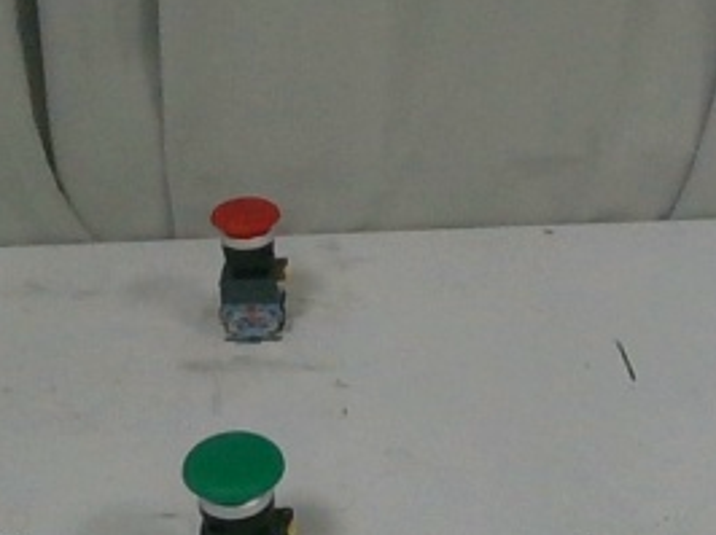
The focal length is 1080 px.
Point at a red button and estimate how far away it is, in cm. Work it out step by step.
Pixel: (243, 216)
Edges: (211, 217), (278, 217)
Apparent size = 278 − 211 = 67 px
Actual size ≈ 3.7 cm
Distance = focal length × actual size / apparent size = 1080 × 3.7 / 67 = 59.6 cm
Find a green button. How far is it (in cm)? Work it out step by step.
Pixel: (232, 466)
Edges: (184, 467), (283, 467)
Apparent size = 283 − 184 = 99 px
Actual size ≈ 3.8 cm
Distance = focal length × actual size / apparent size = 1080 × 3.8 / 99 = 41.5 cm
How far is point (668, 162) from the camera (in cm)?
69.5
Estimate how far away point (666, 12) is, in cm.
62.8
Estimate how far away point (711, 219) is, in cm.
72.8
